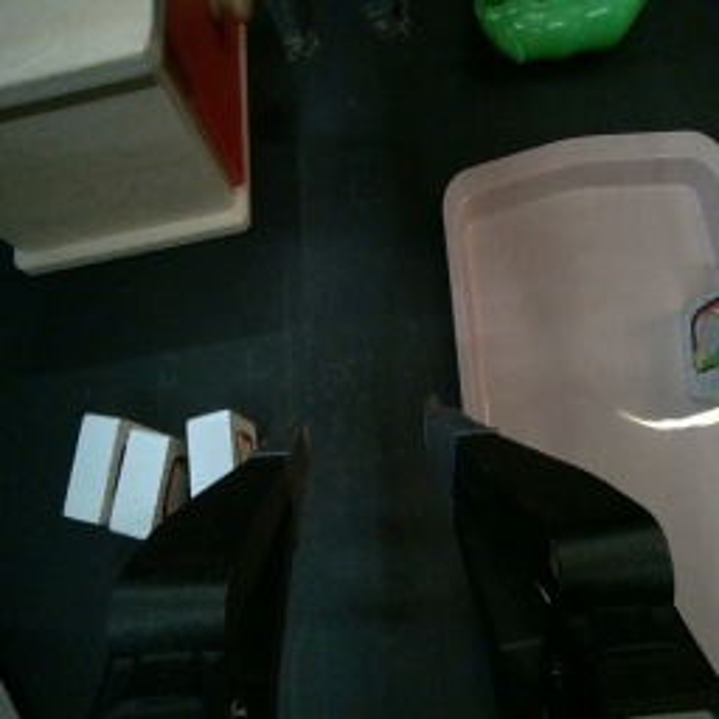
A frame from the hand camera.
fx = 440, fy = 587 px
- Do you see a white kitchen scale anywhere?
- nope
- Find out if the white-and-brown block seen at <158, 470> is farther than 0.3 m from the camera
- nope
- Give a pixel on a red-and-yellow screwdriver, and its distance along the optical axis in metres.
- I can't find the red-and-yellow screwdriver in this picture.
